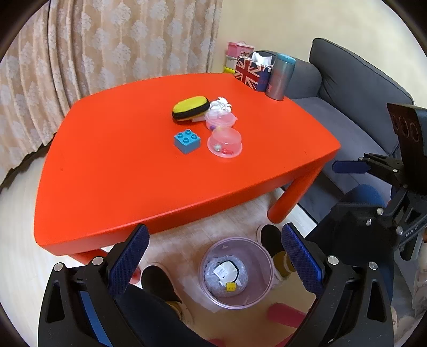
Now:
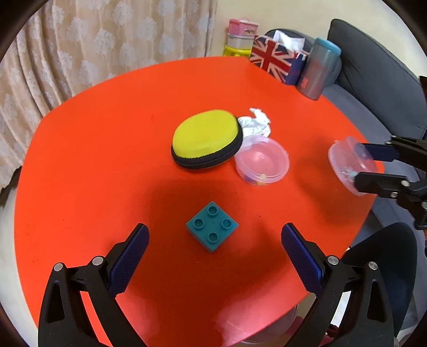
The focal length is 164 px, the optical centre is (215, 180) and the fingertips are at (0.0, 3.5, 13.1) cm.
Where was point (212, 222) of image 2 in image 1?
[187, 135]
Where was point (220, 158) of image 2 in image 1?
[195, 112]
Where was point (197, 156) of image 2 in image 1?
[183, 111]
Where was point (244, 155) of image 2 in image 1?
[211, 117]
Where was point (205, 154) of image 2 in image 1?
[187, 109]
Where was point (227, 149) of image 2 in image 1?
[199, 108]
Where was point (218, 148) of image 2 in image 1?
[194, 107]
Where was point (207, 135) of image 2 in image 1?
[190, 103]
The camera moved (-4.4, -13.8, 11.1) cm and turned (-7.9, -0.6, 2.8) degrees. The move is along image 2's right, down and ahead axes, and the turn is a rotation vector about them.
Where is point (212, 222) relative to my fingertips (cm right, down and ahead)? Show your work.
Same point in image 1: (187, 135)
Lens distortion: small
Corrected for the turn = (187, 135) rotated by (7.9, 0.6, -2.8) degrees = (185, 111)
Disparity in y = 111 − 222 = -111 px
Pixels from centre = 111 − 180 = -69 px
Depth = (focal length × move down − pixels from centre × move ahead) ÷ disparity = (164 × (-13.8) − (-69) × 11.1) ÷ (-111) = (-2263.2 − (-765.9)) ÷ (-111) = -1497.3 ÷ (-111) = 13.5 cm
Right of the camera = (x − centre x) × depth ÷ focal length = (212 − 215) × 13.5 ÷ 164 = -0.2 cm
Down from the camera = (y − centre y) × depth ÷ focal length = (222 − 180) × 13.5 ÷ 164 = 3.5 cm
From the fingertips = (right, down, depth) − fingertips = (-0.2, 3.5, 13.5) − (0.0, 3.5, 13.1) = (-0.2, 0.0, 0.4) cm
Would the fingertips close on that exact spot? yes
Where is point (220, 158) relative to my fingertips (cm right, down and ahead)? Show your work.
Same point in image 1: (195, 112)
Lens distortion: too large to triangulate
Estimated depth ≈ 14.3 cm
Right of the camera = (x − centre x) × depth ÷ focal length = (220 − 215) × 14.3 ÷ 164 = 0.4 cm
Down from the camera = (y − centre y) × depth ÷ focal length = (158 − 180) × 14.3 ÷ 164 = -1.9 cm
From the fingertips = (right, down, depth) − fingertips = (0.4, -1.9, 14.3) − (0.0, 3.5, 13.1) = (0.4, -5.4, 1.2) cm
Would the fingertips close on that exact spot? no
